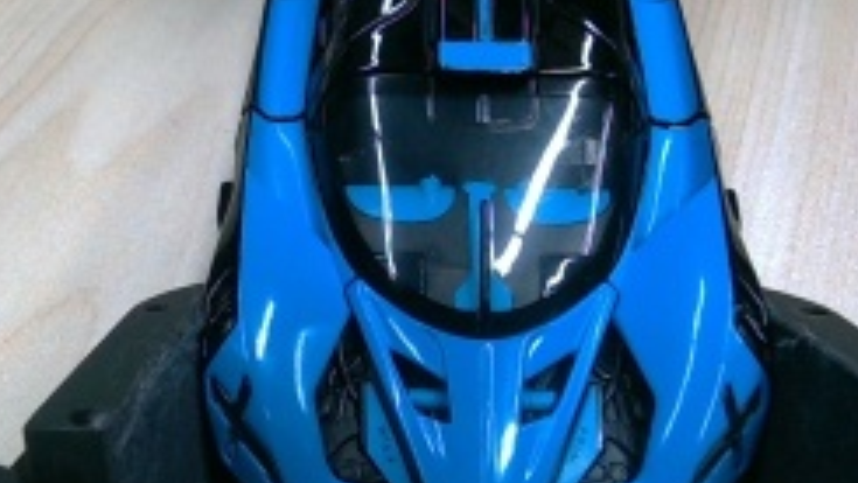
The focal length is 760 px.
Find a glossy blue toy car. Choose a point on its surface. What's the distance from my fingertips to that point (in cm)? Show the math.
Where the fingertips would meet: pixel (471, 334), depth ≈ 11.4 cm
Glossy blue toy car: pixel (485, 348), depth ≈ 7.9 cm
Forward = object depth − fingertip depth = 7.9 − 11.4 = -3.5 cm
Right of the fingertips ≈ -0.1 cm
Down from the fingertips ≈ -0.1 cm
Total distance = √(forward² + right² + down²) = √((-3.5)² + (-0.1)² + (-0.1)²) = 3.5 cm
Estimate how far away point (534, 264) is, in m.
0.08
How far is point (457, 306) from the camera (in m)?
0.08
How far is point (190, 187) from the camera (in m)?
0.13
